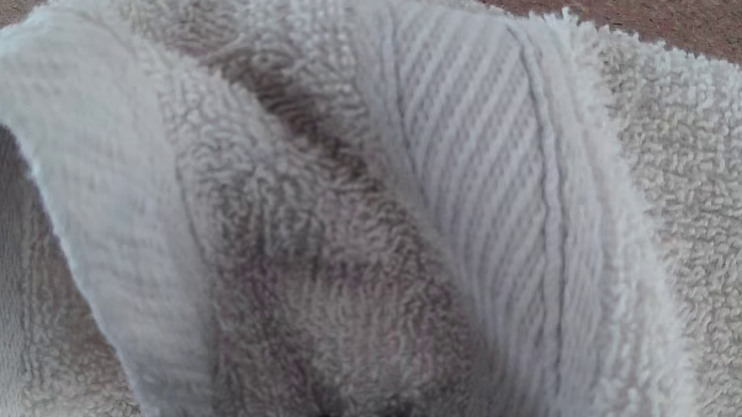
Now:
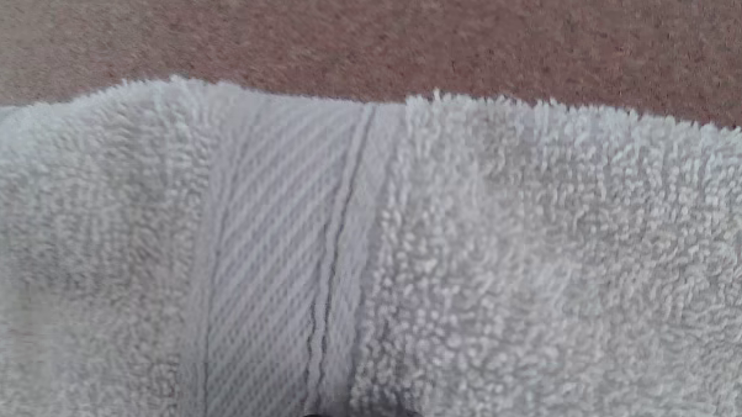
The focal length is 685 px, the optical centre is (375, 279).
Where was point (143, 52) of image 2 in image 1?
out of view
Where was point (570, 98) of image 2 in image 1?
[643, 32]
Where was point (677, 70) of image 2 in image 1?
out of view
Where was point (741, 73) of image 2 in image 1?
out of view
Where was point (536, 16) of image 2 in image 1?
out of view
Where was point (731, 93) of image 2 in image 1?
out of view
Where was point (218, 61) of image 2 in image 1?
out of view
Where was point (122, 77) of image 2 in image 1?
out of view
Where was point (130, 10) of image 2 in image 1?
out of view
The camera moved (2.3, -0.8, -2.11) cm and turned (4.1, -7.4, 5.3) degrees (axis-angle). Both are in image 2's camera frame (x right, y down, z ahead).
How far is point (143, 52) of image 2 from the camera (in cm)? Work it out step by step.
Match in image 1: out of view, so can't triangulate
Estimated depth ≈ 15.6 cm
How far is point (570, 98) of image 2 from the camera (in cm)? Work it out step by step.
Match in image 1: (643, 32)
Lens distortion: too large to triangulate
Estimated depth ≈ 13.5 cm
